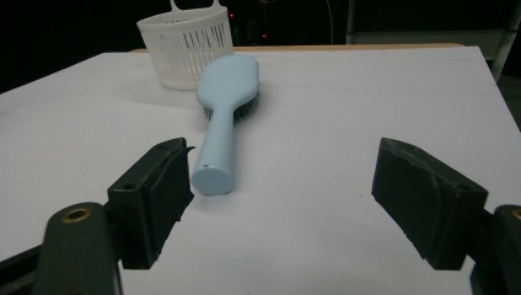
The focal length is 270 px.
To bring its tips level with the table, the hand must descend 75 mm.
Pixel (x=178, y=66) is 39 mm above the table.
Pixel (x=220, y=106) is 29 mm above the table.
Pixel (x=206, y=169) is 29 mm above the table.
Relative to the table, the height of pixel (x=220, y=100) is 32 mm.
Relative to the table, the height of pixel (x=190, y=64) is 40 mm.
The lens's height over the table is 146 mm.
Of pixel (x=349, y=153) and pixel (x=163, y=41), pixel (x=163, y=41) is higher.
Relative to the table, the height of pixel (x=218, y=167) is 28 mm.
